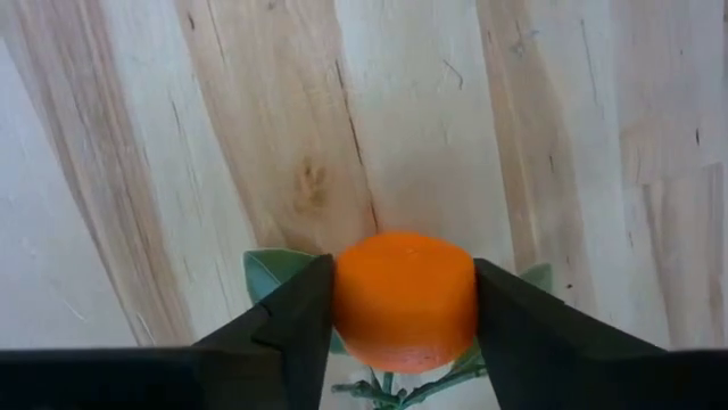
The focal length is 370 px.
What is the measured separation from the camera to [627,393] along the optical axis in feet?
0.16

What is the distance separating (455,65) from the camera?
11.5cm

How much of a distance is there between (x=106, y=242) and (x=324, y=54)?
8.5 cm

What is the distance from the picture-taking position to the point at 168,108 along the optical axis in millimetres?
103

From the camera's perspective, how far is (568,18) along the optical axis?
118mm

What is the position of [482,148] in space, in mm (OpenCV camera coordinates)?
(38, -20, 122)

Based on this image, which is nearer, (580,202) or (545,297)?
(545,297)

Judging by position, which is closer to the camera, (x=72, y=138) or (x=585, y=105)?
(x=72, y=138)

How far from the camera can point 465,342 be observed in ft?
0.30

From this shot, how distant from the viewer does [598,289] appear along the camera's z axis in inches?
5.60

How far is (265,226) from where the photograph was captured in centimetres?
11.5

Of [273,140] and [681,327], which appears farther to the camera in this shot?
[681,327]

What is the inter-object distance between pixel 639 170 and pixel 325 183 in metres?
0.12

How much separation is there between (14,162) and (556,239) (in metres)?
0.17

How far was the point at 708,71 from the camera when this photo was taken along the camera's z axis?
5.14 inches

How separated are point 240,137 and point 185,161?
17mm

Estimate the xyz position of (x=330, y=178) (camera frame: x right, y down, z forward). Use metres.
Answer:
(-0.011, -0.009, 0.115)
